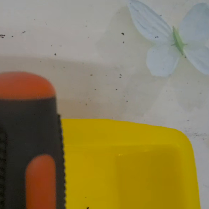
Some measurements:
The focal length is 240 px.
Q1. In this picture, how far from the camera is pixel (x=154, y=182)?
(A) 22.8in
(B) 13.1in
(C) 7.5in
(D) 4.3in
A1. C

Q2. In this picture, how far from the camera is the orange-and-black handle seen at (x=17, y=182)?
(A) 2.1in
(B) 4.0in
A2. A

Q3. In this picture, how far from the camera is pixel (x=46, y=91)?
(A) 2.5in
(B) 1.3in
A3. A

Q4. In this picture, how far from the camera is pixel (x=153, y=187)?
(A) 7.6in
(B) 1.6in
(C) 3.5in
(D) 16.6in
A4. A

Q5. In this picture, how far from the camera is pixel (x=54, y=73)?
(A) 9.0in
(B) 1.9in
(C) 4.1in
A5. A

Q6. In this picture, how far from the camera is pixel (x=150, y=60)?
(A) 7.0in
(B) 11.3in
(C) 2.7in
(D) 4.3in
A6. B

